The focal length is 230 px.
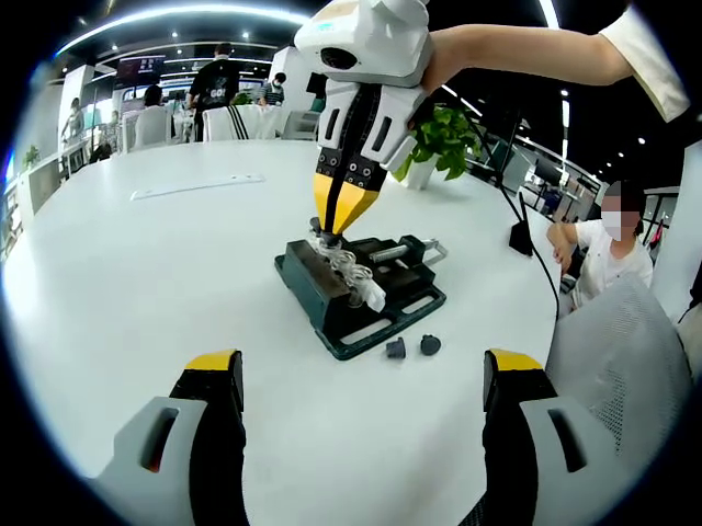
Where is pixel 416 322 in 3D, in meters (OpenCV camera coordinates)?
(0.057, 0.069, 0.221)

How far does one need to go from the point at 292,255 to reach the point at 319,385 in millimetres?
114

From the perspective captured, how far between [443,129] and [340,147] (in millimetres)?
513

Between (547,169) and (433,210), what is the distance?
13.792 ft

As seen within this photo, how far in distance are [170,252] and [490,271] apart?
477 mm

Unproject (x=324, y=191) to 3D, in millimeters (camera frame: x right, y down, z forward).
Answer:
(-28, -51, 181)

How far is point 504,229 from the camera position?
1.973 ft

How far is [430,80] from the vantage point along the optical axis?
0.13 meters

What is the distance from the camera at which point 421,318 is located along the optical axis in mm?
227

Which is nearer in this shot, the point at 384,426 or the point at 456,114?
the point at 384,426

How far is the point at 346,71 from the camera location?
123mm

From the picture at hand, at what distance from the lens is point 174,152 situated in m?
0.58

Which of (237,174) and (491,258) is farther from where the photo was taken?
(237,174)

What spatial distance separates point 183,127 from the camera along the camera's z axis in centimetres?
182.1

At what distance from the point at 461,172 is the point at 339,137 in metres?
0.56

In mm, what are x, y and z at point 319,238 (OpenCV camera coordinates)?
(-36, -15, 212)

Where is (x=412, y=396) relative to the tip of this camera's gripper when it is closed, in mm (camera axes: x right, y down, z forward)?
(38, 51, 35)

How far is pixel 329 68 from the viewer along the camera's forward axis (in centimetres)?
12.1

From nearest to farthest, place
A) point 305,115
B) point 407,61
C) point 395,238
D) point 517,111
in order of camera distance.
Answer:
point 407,61
point 395,238
point 517,111
point 305,115

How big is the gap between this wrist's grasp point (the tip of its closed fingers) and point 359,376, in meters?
0.06

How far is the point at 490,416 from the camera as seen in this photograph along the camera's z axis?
72mm

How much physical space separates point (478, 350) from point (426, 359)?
6.7cm

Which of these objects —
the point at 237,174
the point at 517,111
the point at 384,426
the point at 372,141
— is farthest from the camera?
the point at 517,111

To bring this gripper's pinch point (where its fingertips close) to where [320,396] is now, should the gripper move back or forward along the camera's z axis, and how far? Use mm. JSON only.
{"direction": "forward", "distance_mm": 22}

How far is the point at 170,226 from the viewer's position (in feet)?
0.82

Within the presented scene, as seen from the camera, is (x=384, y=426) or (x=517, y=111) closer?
(x=384, y=426)

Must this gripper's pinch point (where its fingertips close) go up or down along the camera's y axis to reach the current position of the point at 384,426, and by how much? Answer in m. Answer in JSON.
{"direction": "down", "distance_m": 0.060}
